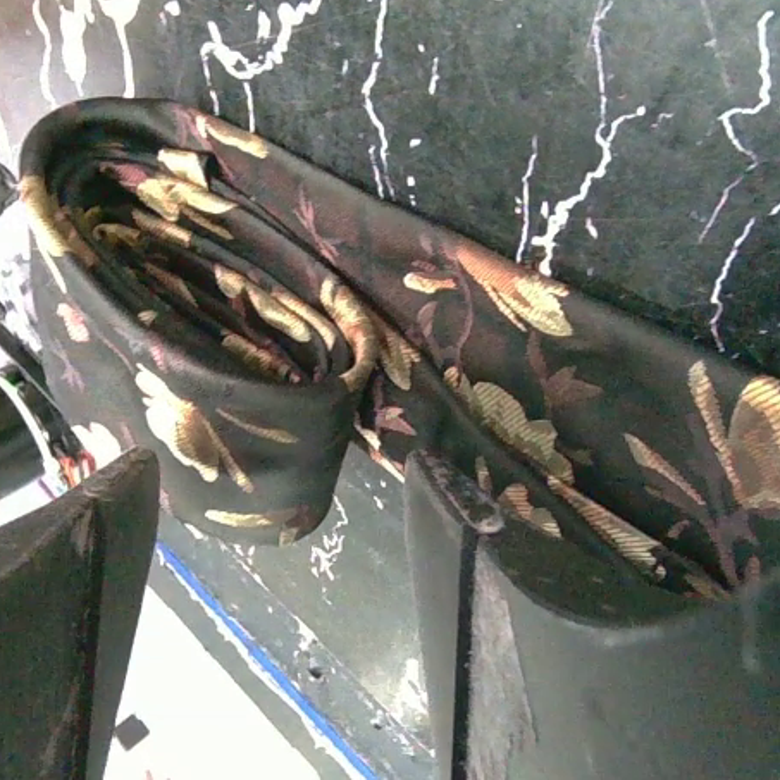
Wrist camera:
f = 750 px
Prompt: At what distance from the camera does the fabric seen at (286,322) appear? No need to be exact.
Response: Approximately 16 cm

